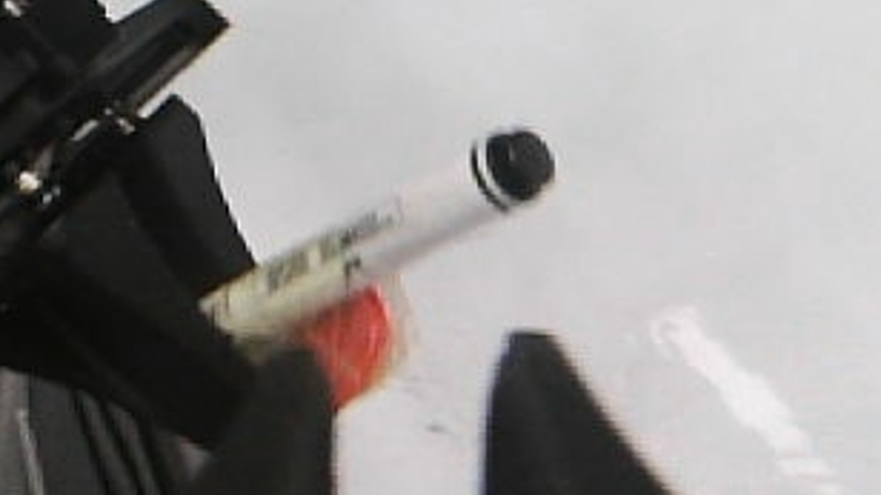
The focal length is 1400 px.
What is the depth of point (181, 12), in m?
0.310
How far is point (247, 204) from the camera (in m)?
0.621
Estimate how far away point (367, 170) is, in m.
0.588
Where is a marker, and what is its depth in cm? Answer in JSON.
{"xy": [507, 170], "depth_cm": 29.0}
